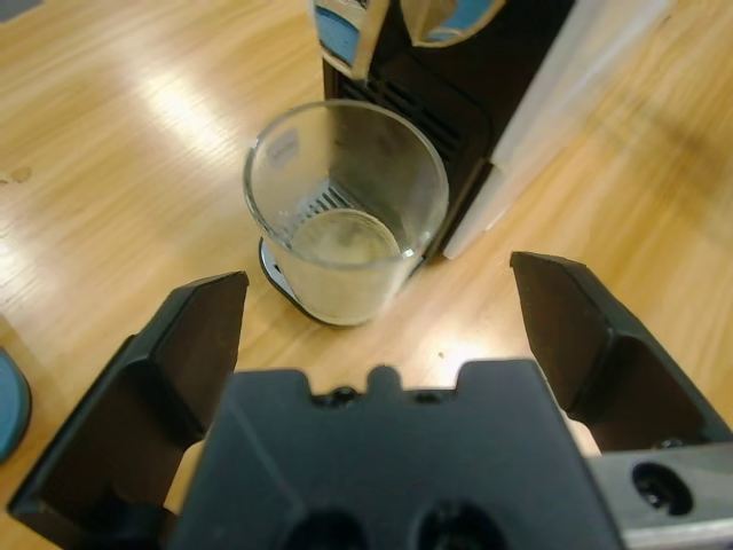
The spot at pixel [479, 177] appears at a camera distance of 146 millimetres.
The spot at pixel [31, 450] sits 169 millimetres from the camera.
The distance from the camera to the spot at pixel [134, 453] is 70 millimetres.
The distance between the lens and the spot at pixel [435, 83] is 117 millimetres.
